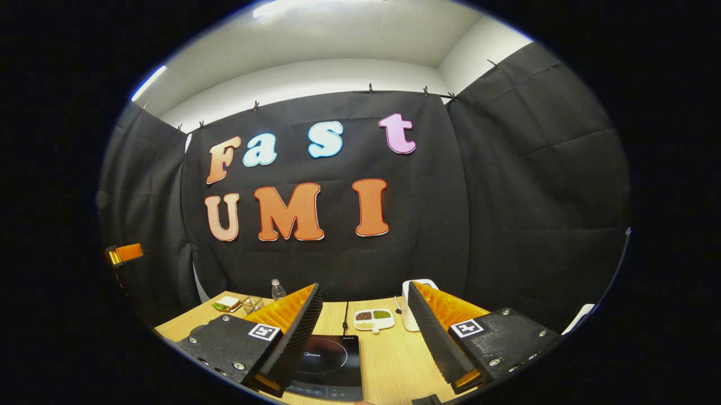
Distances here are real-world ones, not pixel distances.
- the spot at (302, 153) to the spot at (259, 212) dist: 443 millimeters
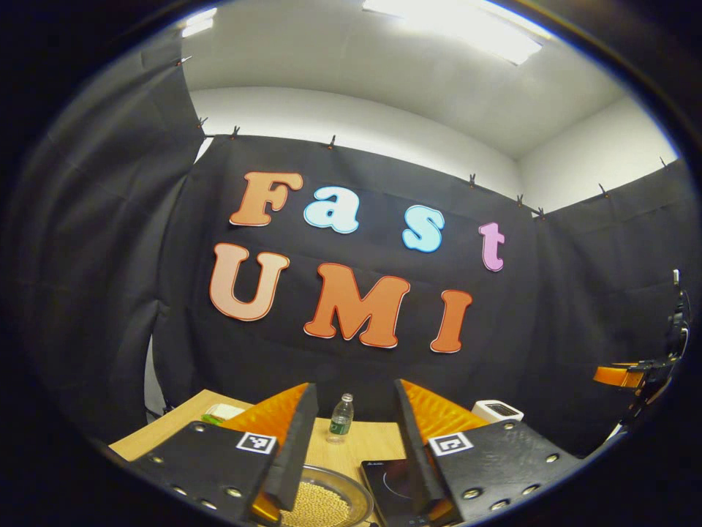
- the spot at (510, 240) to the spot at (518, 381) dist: 800 millimeters
